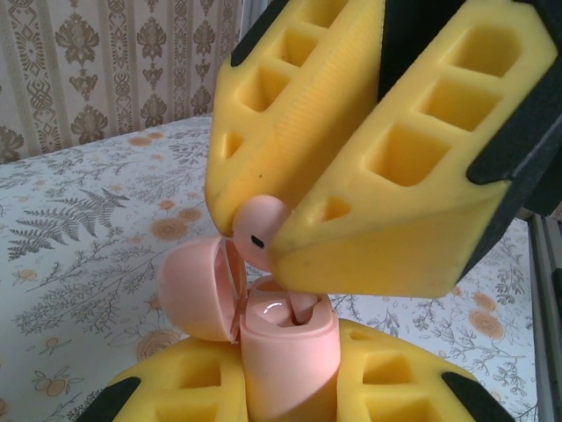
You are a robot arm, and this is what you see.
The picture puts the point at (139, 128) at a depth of 684 mm.
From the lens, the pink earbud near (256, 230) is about 67 mm away.
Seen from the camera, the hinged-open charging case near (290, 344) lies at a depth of 60 mm.
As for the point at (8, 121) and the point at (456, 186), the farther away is the point at (8, 121).
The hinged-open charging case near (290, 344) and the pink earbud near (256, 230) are 22 mm apart.
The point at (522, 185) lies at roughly 54 mm from the camera.
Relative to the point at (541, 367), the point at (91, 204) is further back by 87 mm.
